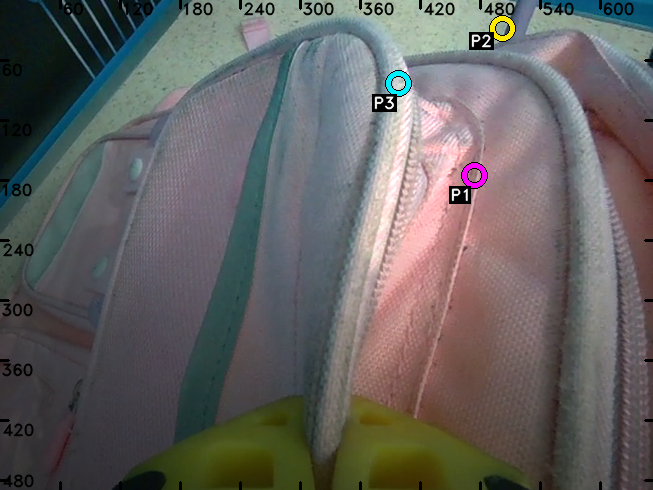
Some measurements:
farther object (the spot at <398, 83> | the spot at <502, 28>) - The spot at <502, 28>
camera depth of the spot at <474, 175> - 11 cm
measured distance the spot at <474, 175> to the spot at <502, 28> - 41 cm
